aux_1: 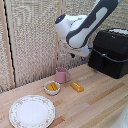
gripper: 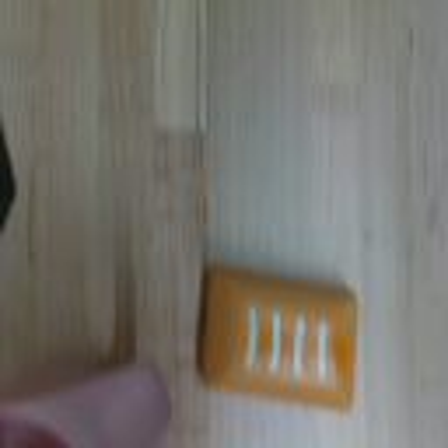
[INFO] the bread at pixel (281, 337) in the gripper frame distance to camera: 0.251 meters
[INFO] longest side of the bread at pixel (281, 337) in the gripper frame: 0.090 meters
